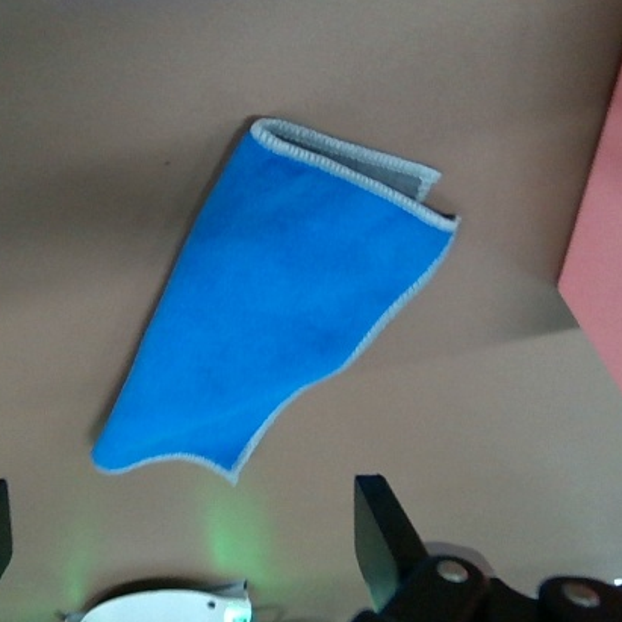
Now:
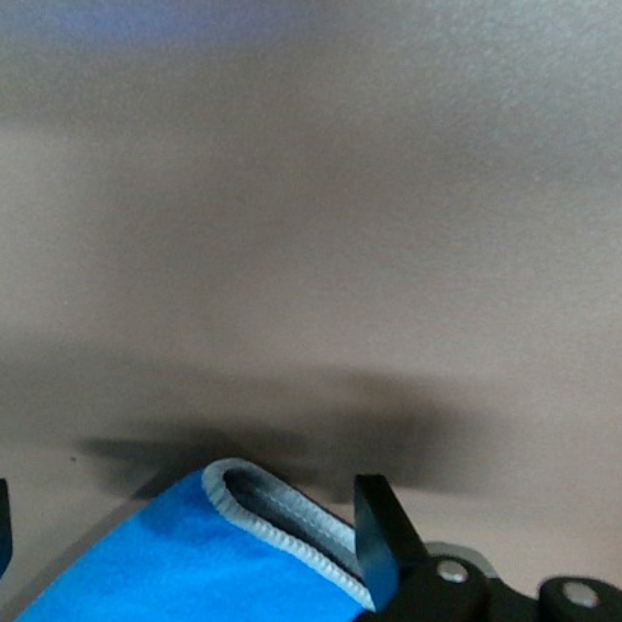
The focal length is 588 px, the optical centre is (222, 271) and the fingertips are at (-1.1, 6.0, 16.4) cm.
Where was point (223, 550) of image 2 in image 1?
[277, 173]
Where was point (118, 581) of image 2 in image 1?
[221, 223]
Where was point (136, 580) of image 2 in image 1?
[232, 217]
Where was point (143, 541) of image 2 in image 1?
[228, 189]
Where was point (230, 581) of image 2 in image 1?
[287, 204]
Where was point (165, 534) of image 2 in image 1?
[241, 177]
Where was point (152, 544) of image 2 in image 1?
[234, 187]
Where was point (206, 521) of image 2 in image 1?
[262, 158]
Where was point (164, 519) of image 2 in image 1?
[237, 169]
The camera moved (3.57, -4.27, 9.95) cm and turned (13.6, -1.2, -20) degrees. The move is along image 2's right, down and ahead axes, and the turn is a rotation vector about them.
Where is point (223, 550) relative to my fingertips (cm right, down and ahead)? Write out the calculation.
Match in image 1: (277, 173)
Lens distortion: small
With the camera's turn undone = (277, 173) rotated by (-13.6, 1.2, 20) degrees = (295, 337)
Shift in y = 337 − 550 = -213 px
Pixels from centre = 337 − 271 = 66 px
Depth = (focal length × move down − pixels from centre × move ahead) ÷ shift = (588 × (-4.27) − 66 × 9.95) ÷ (-213) = (-2510.76 − 656.7) ÷ (-213) = -3167.46 ÷ (-213) = 14.9 cm
Right of the camera = (x − centre x) × depth ÷ focal length = (223 − 222) × 14.9 ÷ 588 = 0.0 cm
Down from the camera = (y − centre y) × depth ÷ focal length = (550 − 271) × 14.9 ÷ 588 = 7.1 cm
From the fingertips = (right, down, depth) − fingertips = (0.0, 7.1, 14.9) − (-1.1, 6.0, 16.4) = (1.1, 1.1, -1.5) cm
If I closed now, would that point be between the fingertips? yes
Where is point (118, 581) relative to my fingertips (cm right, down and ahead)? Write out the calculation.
Match in image 1: (221, 223)
Lens distortion: small
With the camera's turn undone = (221, 223) rotated by (-13.6, 1.2, 20) degrees = (225, 365)
Shift in y = 365 − 581 = -216 px
Pixels from centre = 365 − 271 = 94 px
Depth = (focal length × move down − pixels from centre × move ahead) ÷ shift = (588 × (-4.27) − 94 × 9.95) ÷ (-216) = (-2510.76 − 935.3) ÷ (-216) = -3446.06 ÷ (-216) = 16.0 cm
Right of the camera = (x − centre x) × depth ÷ focal length = (118 − 222) × 16.0 ÷ 588 = -2.8 cm
Down from the camera = (y − centre y) × depth ÷ focal length = (581 − 271) × 16.0 ÷ 588 = 8.4 cm
From the fingertips = (right, down, depth) − fingertips = (-2.8, 8.4, 16.0) − (-1.1, 6.0, 16.4) = (-1.7, 2.4, -0.4) cm
If I closed now, would that point be between the fingertips? no
